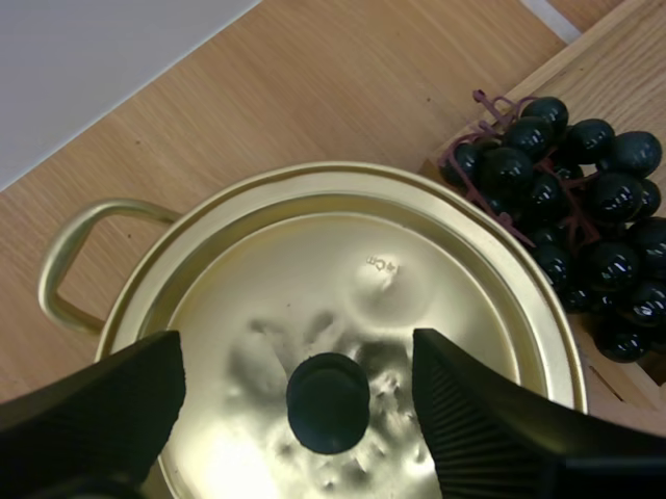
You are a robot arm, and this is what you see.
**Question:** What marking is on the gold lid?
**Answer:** A small stamped marking ending in "cm"

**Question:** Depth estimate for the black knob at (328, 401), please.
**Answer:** 11 cm

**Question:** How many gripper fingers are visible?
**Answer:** There are two gripper fingers visible.

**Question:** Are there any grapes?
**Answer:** Yes, there are dark grapes on the right.

